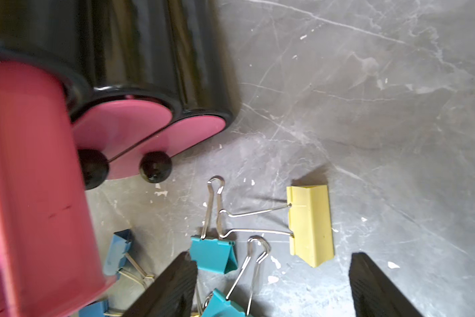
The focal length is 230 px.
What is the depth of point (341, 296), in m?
0.167
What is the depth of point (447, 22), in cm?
15.2
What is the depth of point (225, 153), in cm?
23.2
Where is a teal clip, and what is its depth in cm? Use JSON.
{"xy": [212, 253], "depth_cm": 21.1}
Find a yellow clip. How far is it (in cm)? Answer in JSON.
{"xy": [310, 224], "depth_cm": 16.7}
